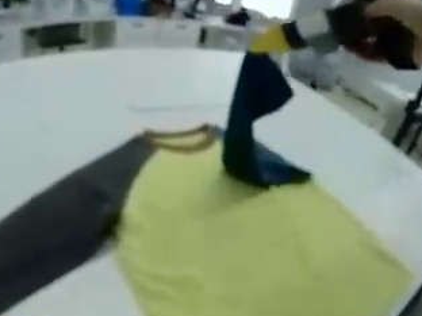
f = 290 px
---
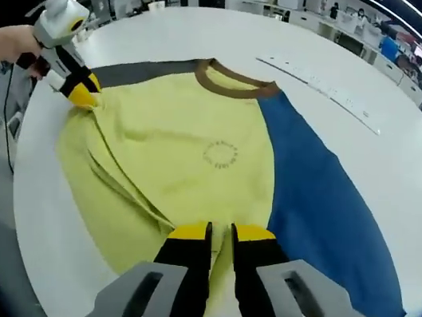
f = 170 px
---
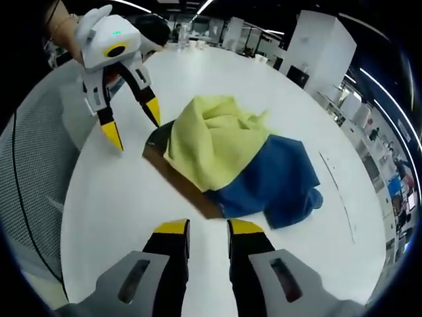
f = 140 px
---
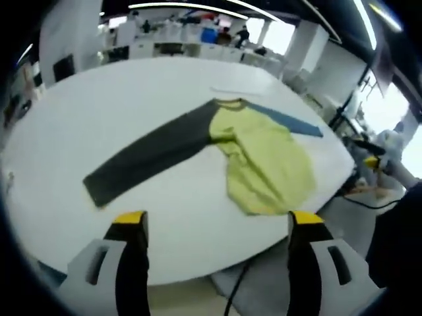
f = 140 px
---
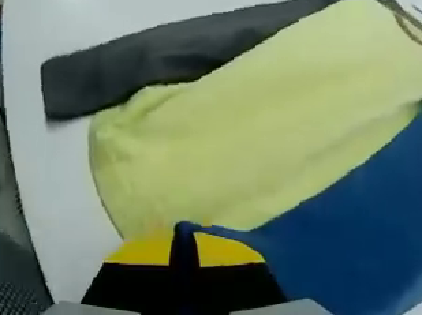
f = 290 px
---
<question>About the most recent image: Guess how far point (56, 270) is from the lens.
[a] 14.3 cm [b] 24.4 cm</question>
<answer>[a] 14.3 cm</answer>
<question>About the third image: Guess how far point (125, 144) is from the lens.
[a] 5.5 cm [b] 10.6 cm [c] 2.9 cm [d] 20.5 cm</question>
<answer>[d] 20.5 cm</answer>
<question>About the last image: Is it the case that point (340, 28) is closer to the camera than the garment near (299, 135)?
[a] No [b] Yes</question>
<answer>[a] No</answer>
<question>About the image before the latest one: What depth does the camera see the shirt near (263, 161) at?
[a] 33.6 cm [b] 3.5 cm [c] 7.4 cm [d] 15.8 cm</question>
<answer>[a] 33.6 cm</answer>
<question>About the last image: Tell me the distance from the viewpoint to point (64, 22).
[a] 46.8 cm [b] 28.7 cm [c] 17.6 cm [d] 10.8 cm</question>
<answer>[b] 28.7 cm</answer>
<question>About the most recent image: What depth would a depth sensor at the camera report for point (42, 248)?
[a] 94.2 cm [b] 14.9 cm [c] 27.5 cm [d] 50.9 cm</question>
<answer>[b] 14.9 cm</answer>
